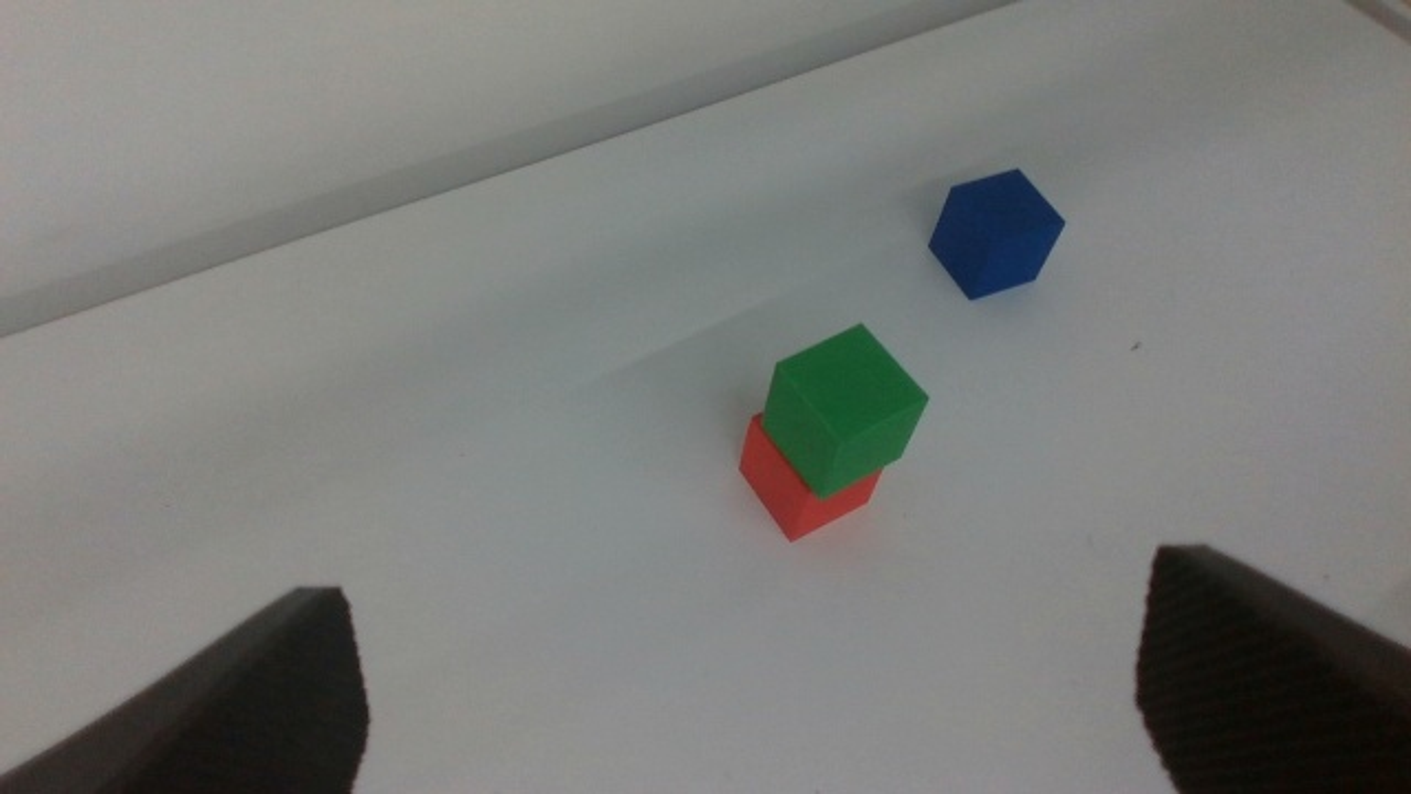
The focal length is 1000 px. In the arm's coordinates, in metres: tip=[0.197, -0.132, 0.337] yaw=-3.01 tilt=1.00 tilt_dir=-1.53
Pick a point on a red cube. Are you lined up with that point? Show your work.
Red cube: at (801, 510)
Where the gripper would land if it went straight down: below the image
Gap right in the image ≈ 0.078 m
Gap up in the image ≈ 0.183 m
Image right, in the arm's axes = (cos(yaw), sin(yaw)) = (cos(-3.01), sin(-3.01)) = (-0.991, -0.131)
Image up, in the arm's axes = (-sin(yaw), cos(yaw)) = (0.131, -0.991)
Move = gap right · image right + gap up · image up = 0.078 · (-0.991, -0.131) + 0.183 · (0.131, -0.991) = (-0.053, -0.192) m
New position = tip + move = (0.197, -0.132) + (-0.053, -0.192) = (0.144, -0.324) m
Length of the move = √((-0.053)² + (-0.192)²) = 0.199 m
Lined up (within 0.02 m)? 0.199 ≥ 0.02, so no
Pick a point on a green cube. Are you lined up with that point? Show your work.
Green cube: at (845, 404)
Where the gripper would land if it went straight down: below the image
Gap right in the image ≈ 0.086 m
Gap up in the image ≈ 0.198 m
Image right, in the arm's axes = (cos(yaw), sin(yaw)) = (cos(-3.01), sin(-3.01)) = (-0.991, -0.131)
Image up, in the arm's axes = (-sin(yaw), cos(yaw)) = (0.131, -0.991)
Move = gap right · image right + gap up · image up = 0.086 · (-0.991, -0.131) + 0.198 · (0.131, -0.991) = (-0.059, -0.207) m
New position = tip + move = (0.197, -0.132) + (-0.059, -0.207) = (0.138, -0.339) m
Length of the move = √((-0.059)² + (-0.207)²) = 0.215 m
Lined up (within 0.02 m)? 0.215 ≥ 0.02, so no
